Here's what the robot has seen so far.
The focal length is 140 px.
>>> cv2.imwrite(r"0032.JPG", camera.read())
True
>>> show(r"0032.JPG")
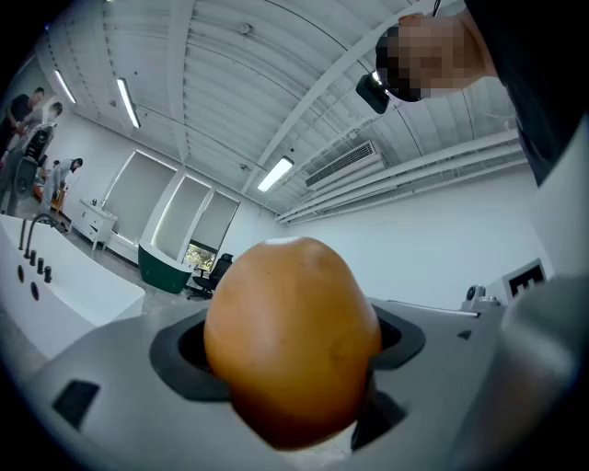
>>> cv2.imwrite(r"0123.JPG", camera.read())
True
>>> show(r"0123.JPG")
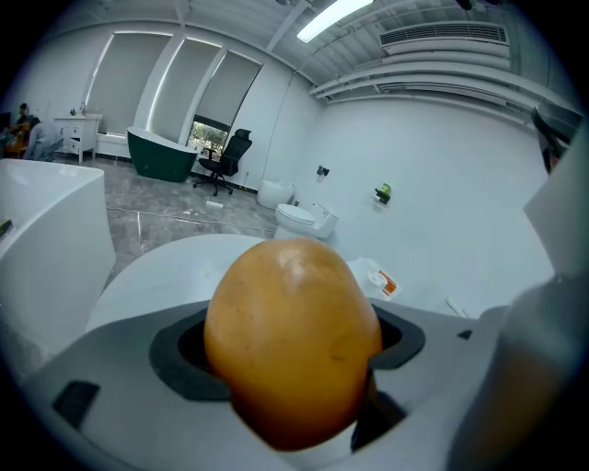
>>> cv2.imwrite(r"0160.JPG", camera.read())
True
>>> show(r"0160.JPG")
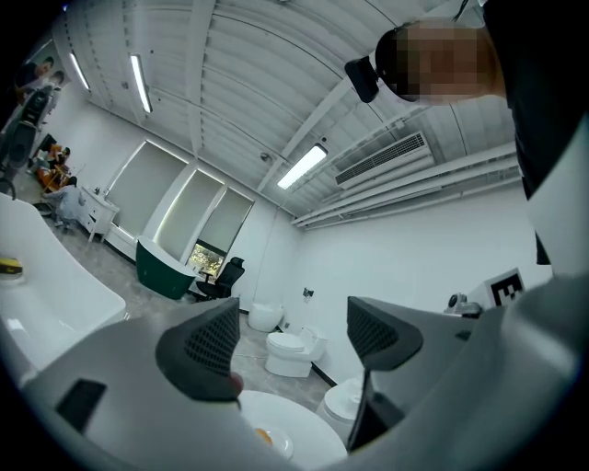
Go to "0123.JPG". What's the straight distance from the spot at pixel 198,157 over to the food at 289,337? around 10 ft
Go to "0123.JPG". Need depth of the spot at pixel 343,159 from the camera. around 6 ft
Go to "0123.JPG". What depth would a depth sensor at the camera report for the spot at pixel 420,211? around 3 ft
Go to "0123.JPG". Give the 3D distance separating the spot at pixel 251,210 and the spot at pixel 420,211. around 7 ft
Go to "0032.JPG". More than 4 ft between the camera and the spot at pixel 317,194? yes
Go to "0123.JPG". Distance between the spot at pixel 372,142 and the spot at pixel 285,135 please around 6 ft
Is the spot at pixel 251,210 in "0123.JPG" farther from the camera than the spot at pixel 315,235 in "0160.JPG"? no
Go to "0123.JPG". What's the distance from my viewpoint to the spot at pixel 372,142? around 5 ft
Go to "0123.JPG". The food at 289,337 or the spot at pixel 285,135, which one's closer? the food at 289,337
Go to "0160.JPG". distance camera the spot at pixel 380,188 around 5 ft
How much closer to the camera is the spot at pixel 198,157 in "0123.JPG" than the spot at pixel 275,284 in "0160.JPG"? 4 ft
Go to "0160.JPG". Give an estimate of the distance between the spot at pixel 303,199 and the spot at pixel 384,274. around 7 ft
